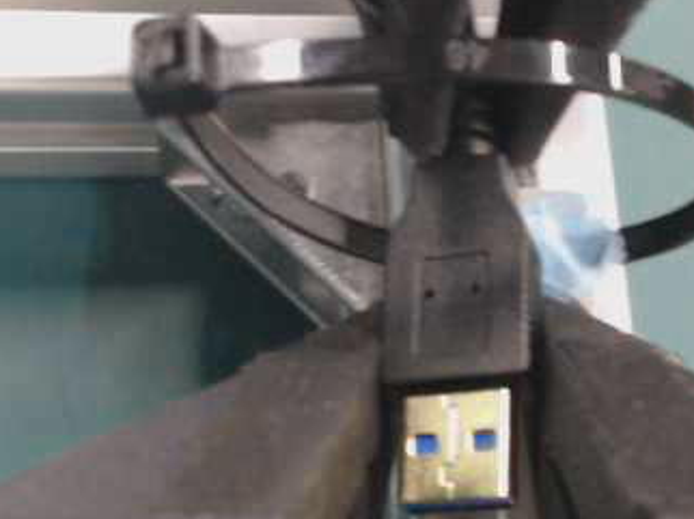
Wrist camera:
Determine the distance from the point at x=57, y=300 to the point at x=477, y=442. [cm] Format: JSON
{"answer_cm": 9.3}
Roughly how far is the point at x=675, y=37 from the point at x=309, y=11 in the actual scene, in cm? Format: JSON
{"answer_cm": 6.9}
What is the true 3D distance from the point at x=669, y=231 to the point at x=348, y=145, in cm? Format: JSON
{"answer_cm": 4.3}
